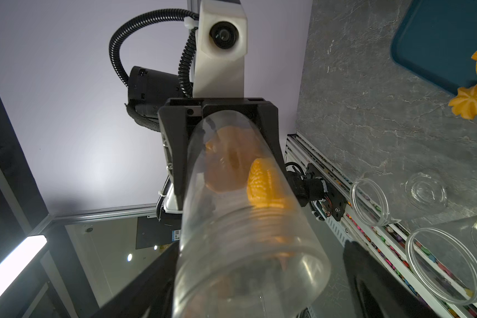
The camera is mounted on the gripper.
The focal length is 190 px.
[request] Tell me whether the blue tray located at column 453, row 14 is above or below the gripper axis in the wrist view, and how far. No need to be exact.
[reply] up: 0.13 metres
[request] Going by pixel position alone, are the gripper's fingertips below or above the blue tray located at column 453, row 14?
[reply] below
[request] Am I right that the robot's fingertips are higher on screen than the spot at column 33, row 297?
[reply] yes
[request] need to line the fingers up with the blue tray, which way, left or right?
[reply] right
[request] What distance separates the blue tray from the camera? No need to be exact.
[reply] 0.26 metres
